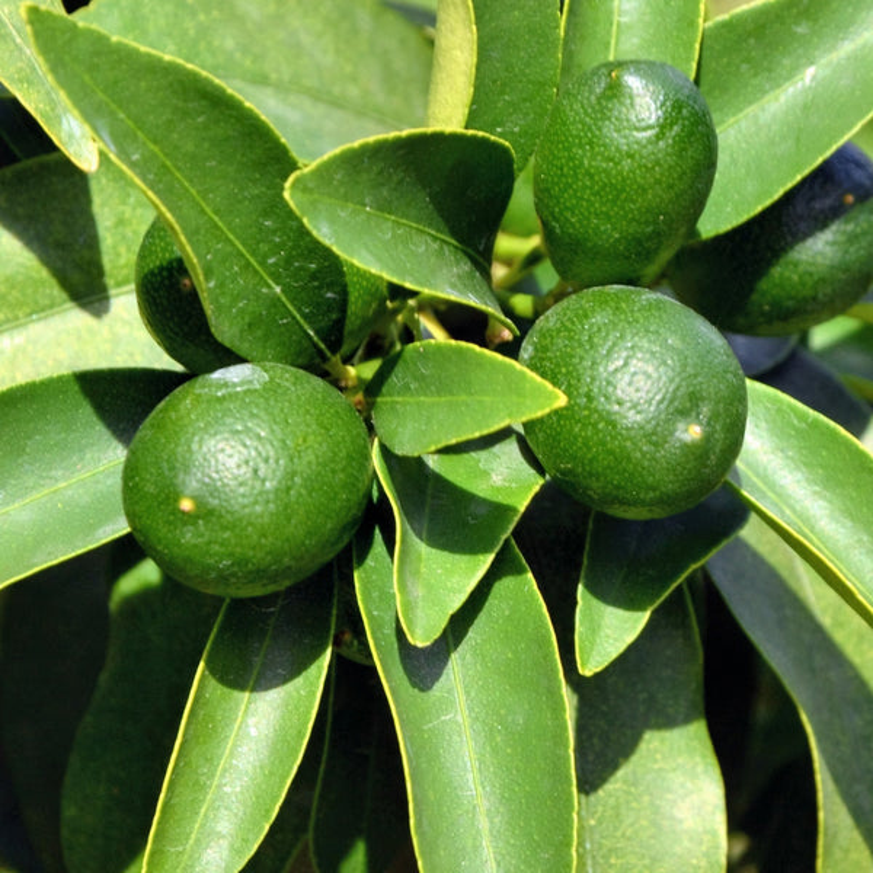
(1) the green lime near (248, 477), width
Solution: To fit around the green lime near (248, 477), the fingers should spread 3.3 cm.
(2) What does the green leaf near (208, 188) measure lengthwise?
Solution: The actual length of the green leaf near (208, 188) is close to 6.0 cm.
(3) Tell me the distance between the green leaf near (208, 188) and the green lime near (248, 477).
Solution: Going straight from the green leaf near (208, 188) to the green lime near (248, 477) covers 3.8 cm.
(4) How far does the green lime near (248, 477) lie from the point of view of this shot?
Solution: The green lime near (248, 477) has a depth from the camera of 20.2 cm.
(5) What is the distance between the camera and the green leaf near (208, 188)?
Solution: The green leaf near (208, 188) lies at roughly 20.2 cm from the camera.
